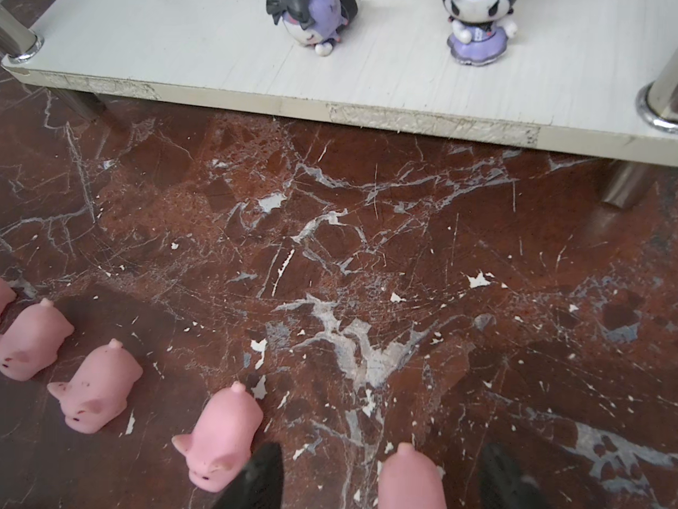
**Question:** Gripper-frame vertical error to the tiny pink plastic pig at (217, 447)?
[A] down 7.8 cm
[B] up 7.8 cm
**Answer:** A

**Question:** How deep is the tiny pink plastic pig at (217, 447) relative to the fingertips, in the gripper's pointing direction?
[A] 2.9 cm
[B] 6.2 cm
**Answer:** B

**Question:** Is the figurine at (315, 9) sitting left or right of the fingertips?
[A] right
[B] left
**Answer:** B

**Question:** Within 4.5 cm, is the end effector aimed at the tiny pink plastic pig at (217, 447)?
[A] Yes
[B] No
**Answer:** B

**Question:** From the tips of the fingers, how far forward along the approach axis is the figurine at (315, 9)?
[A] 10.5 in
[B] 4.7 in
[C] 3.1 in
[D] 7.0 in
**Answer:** D

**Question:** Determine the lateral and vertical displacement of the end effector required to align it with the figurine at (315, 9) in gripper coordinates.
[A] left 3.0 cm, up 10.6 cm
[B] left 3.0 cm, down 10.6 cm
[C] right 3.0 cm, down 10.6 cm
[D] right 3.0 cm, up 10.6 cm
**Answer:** A

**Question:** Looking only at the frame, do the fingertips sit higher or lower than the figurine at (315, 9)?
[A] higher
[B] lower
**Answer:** B

